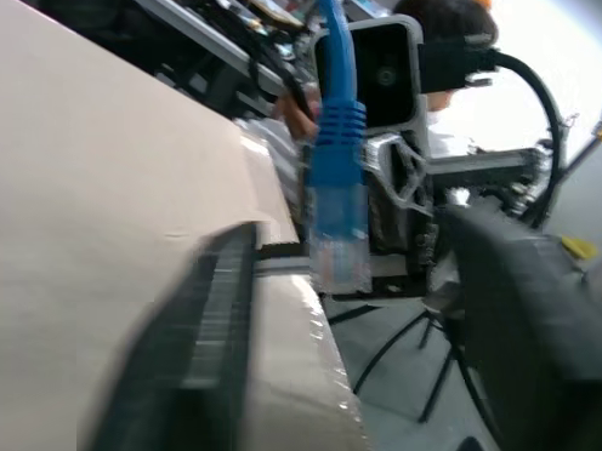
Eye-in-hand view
Guess how far the surface at column 336, row 46 is from the lens. [mm] Number only. -> 105
Guess how far the surface at column 313, row 229 is from the lens. [mm] Number only. -> 101
Guess how far the surface at column 431, row 17 is from the lens. [mm] Number only. -> 866
Guess how far the surface at column 379, row 274 is from the lens. [mm] Number only. -> 167
Guess how far the surface at column 307, row 218 is from the lens. [mm] Number only. -> 106
